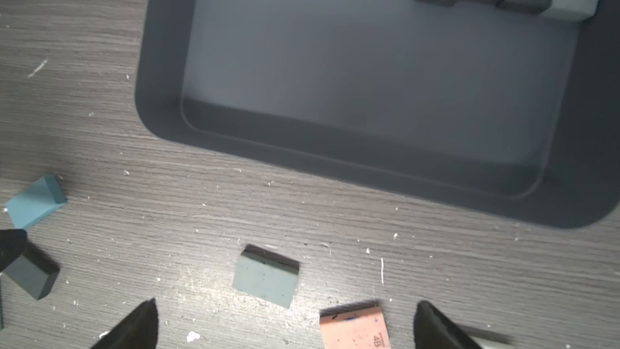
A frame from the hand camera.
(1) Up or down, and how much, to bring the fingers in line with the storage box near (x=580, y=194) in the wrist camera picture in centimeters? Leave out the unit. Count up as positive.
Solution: +0.8
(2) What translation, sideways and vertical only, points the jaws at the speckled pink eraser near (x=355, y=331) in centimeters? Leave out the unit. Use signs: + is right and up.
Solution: [+4.3, -8.9]
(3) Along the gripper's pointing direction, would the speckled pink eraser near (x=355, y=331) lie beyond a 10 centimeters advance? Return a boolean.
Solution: False
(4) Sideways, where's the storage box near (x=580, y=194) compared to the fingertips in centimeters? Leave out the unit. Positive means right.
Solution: +15.9
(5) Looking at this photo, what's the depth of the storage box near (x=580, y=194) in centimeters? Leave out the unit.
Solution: 14.6
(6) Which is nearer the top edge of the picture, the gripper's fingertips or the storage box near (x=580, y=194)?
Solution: The storage box near (x=580, y=194)
